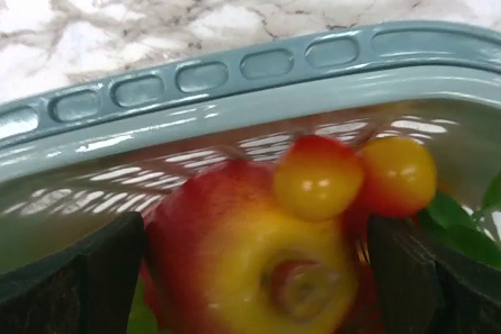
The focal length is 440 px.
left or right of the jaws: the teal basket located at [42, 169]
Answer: left
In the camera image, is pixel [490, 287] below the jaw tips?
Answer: yes
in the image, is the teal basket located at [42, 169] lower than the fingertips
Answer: no
